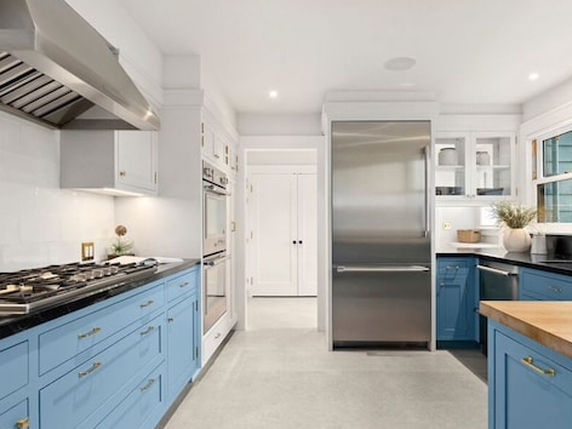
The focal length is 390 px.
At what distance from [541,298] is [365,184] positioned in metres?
1.67

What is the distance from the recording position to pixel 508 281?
2.90 metres

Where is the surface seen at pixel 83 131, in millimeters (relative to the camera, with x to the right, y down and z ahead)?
(-1141, -467, 2283)

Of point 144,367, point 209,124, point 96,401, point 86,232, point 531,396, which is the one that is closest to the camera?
point 531,396

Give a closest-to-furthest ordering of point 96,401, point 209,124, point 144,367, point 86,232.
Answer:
point 96,401 < point 144,367 < point 86,232 < point 209,124

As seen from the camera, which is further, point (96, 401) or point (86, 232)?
point (86, 232)

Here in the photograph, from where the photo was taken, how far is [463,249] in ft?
12.7

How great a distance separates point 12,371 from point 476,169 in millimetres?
4129

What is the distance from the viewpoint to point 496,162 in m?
4.08

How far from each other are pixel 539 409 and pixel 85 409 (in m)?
1.49

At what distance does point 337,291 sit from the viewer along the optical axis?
141 inches

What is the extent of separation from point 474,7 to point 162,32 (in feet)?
6.54

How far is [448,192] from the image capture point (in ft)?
13.1

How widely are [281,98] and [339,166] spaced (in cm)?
96

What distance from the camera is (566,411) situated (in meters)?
0.86

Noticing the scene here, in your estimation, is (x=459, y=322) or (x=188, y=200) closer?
(x=188, y=200)

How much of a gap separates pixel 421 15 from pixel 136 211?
7.73 feet

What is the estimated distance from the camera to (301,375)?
298cm

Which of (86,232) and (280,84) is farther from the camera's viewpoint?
(280,84)

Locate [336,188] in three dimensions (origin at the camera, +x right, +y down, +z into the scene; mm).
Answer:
(474, -240, 3592)

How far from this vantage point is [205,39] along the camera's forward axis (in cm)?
279

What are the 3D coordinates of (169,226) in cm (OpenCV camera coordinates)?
(-86, 9, 295)

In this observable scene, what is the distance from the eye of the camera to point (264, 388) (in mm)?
2745
